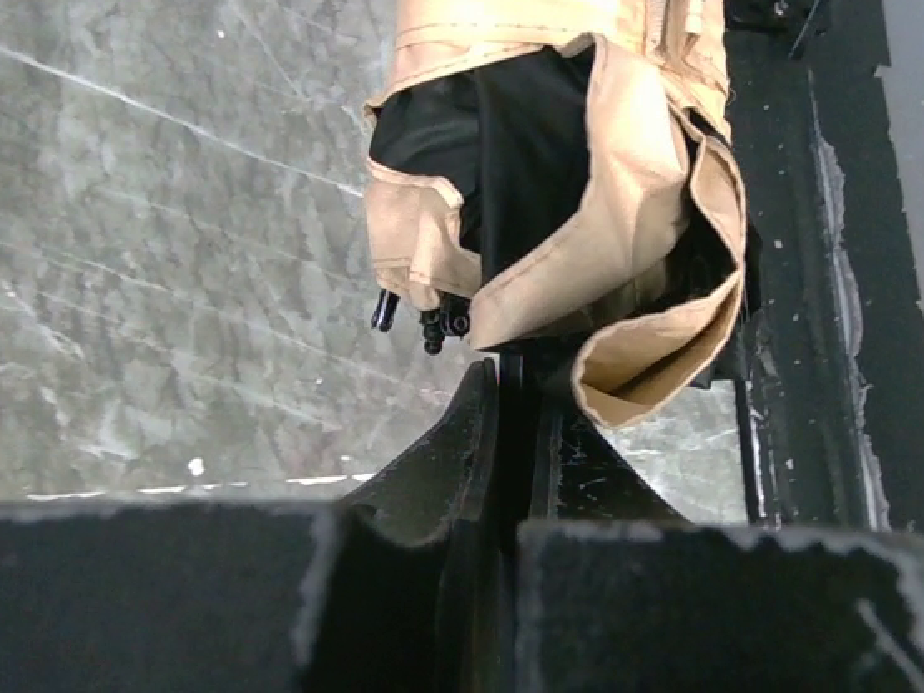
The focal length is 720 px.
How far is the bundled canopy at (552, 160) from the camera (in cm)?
11.3
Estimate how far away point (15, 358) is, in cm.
29.4
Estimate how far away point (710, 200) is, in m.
0.110
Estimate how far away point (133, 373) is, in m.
0.304
